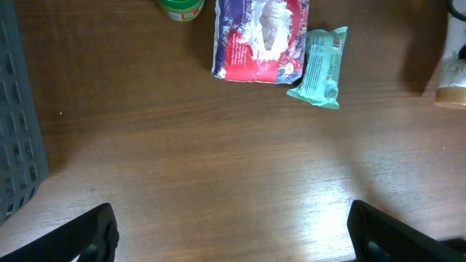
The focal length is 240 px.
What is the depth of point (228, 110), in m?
0.387
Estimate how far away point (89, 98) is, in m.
0.358
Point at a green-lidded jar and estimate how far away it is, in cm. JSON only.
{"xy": [182, 10], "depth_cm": 29.4}
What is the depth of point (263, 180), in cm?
41.6
